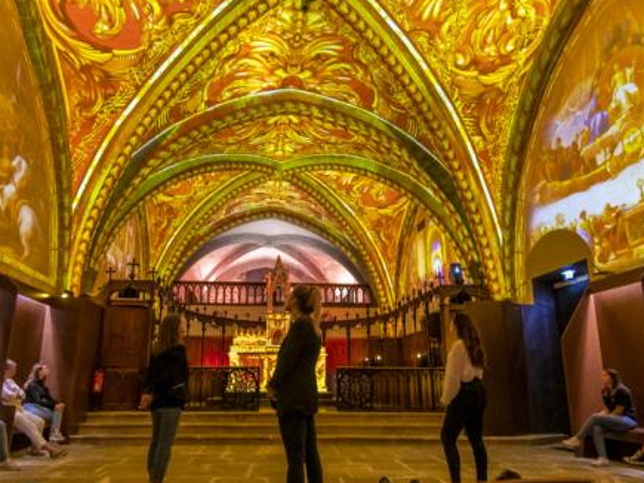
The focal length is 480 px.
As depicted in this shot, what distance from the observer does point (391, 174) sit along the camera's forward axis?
12338 mm

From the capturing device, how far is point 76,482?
4124 mm

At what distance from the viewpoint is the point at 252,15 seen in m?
7.65

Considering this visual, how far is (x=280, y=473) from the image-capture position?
4.67 meters

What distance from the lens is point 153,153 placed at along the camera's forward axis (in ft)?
33.3

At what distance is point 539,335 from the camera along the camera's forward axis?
8.80m

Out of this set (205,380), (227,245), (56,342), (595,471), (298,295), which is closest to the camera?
(298,295)

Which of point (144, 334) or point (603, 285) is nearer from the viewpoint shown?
point (603, 285)

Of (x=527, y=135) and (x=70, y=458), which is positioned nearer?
(x=70, y=458)

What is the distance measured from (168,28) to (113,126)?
202 centimetres

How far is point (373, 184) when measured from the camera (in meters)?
14.8

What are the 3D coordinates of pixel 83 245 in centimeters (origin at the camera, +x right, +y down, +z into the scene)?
(-446, 9, 867)

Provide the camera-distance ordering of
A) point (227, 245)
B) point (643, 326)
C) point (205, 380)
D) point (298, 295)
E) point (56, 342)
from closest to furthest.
point (298, 295) < point (643, 326) < point (56, 342) < point (205, 380) < point (227, 245)

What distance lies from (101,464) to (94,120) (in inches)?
235

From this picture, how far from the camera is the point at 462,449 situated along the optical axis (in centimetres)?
693

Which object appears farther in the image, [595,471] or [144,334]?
[144,334]

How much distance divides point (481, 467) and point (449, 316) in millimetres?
5263

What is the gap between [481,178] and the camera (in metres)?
9.29

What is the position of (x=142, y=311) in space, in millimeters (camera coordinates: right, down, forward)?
(-3603, 1429, 9295)

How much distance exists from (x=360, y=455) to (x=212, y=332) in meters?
13.4

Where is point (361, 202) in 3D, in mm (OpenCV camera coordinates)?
(1244, -1224, 15753)

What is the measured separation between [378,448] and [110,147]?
6.84 metres

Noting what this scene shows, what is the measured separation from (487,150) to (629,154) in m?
2.86
